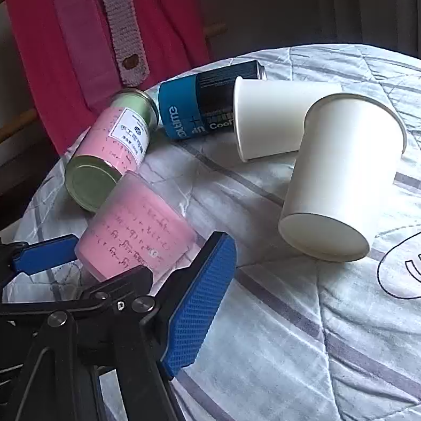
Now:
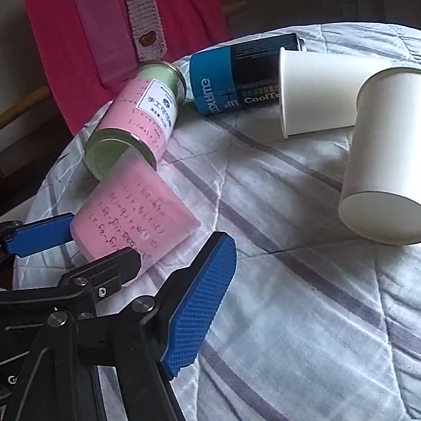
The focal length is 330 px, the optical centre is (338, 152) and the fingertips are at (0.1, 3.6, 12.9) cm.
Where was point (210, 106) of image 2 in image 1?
[178, 132]
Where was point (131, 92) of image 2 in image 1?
[106, 120]
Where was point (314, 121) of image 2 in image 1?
[269, 145]
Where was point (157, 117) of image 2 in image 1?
[129, 144]
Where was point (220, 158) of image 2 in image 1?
[186, 182]
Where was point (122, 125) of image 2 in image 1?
[96, 153]
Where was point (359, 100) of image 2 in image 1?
[305, 126]
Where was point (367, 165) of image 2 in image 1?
[302, 189]
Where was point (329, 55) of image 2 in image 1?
[288, 81]
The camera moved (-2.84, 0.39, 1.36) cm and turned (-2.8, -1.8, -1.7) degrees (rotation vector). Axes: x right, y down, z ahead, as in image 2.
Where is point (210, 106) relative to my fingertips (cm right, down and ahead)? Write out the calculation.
Same point in image 1: (178, 132)
Lens distortion: too large to triangulate
Depth ~ 29.3 cm
Right of the camera ~ -12.1 cm
Down from the camera ~ -4.3 cm
Offset = (right, down, depth) - fingertips = (-12.1, -4.3, 29.3) - (0.1, 3.6, 12.9) = (-12.2, -7.9, 16.4) cm
Is that point where the fingertips would close? no
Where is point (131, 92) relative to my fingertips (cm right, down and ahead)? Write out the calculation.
Same point in image 1: (106, 120)
Lens distortion: too large to triangulate
Depth ~ 24.4 cm
Right of the camera ~ -18.1 cm
Down from the camera ~ -5.2 cm
Offset = (right, down, depth) - fingertips = (-18.1, -5.2, 24.4) - (0.1, 3.6, 12.9) = (-18.2, -8.8, 11.5) cm
Is that point where the fingertips would close? no
